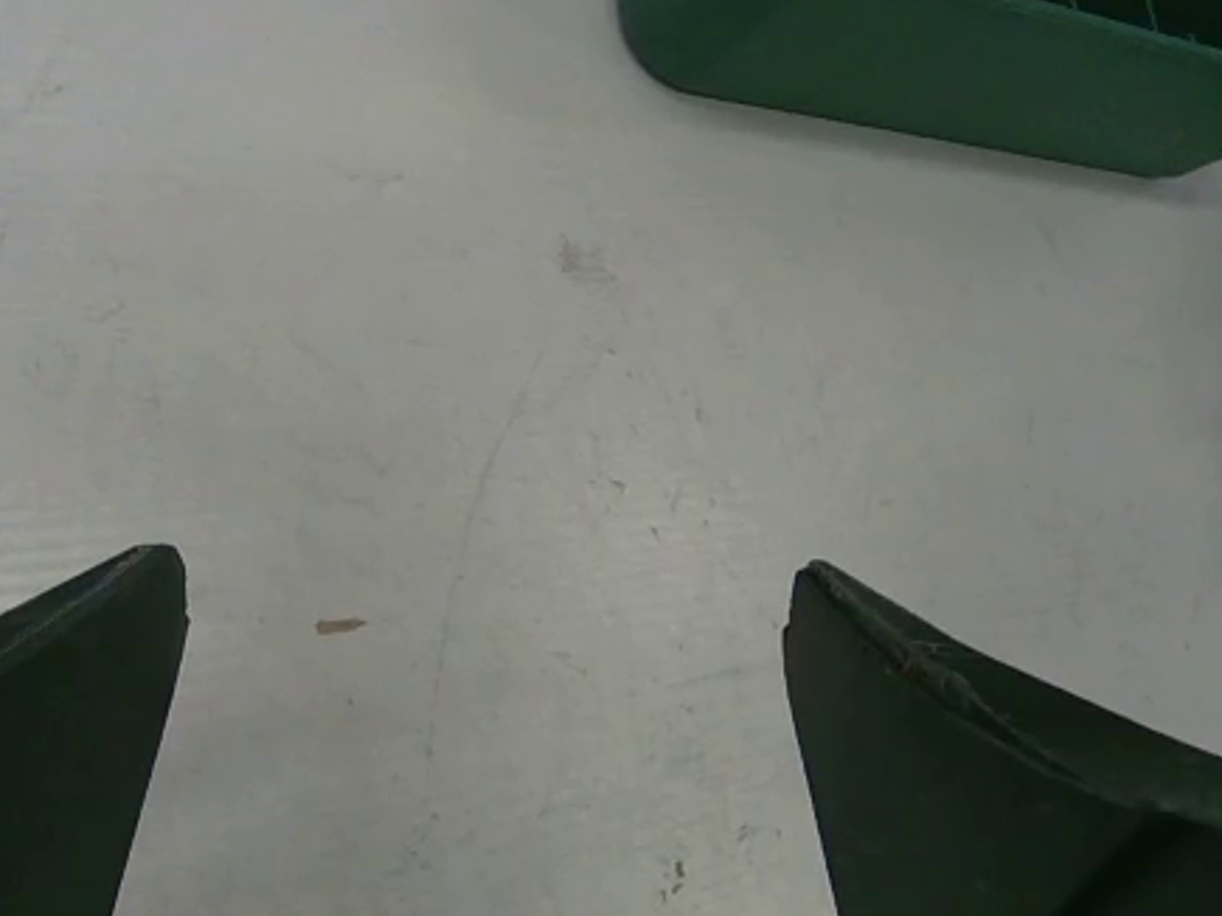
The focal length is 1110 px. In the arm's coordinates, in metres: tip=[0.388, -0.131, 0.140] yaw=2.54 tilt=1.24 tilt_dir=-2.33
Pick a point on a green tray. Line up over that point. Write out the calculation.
Green tray: at (1212, 18)
Spot straight below the gripper: (262, 679)
Offset right in the image ≈ 0.323 m
Offset up in the image ≈ 0.262 m
Image right, in the arm's axes = (cos(yaw), sin(yaw)) = (cos(2.54), sin(2.54)) = (-0.824, 0.566)
Image up, in the arm's axes = (-sin(yaw), cos(yaw)) = (-0.566, -0.824)
Move = offset right × image right + offset up × image up = 0.323 × (-0.824, 0.566) + 0.262 × (-0.566, -0.824) = (-0.414, -0.033) m
Goal = tip + move = (0.388, -0.131) + (-0.414, -0.033) = (-0.026, -0.164) m
Distance to move = √((-0.414)² + (-0.033)²) = 0.415 m
Already lined up (within 0.02 m)? 0.415 ≥ 0.02, so no
